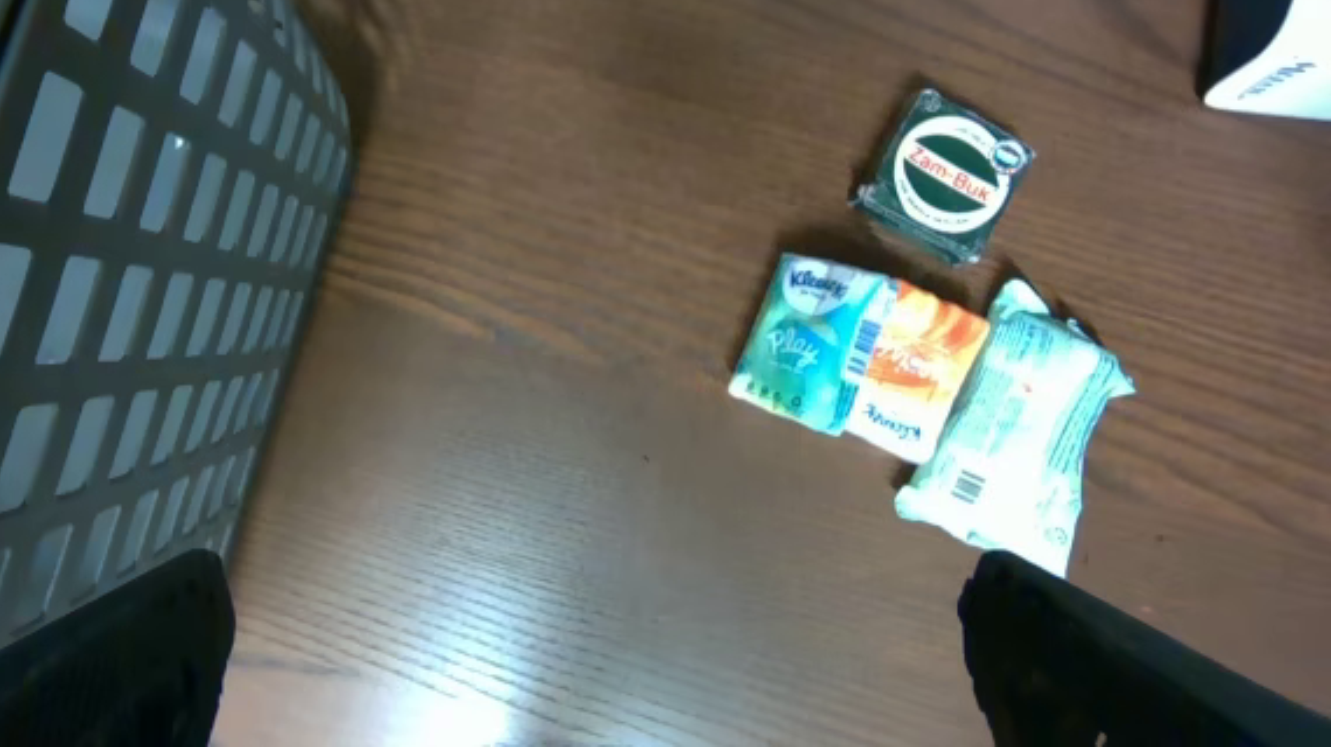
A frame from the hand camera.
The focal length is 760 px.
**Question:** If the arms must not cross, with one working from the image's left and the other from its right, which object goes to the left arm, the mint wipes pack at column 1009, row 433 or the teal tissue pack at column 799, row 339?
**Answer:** The teal tissue pack

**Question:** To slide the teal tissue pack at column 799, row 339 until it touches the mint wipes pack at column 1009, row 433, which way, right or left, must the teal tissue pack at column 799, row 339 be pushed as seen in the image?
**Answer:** Right

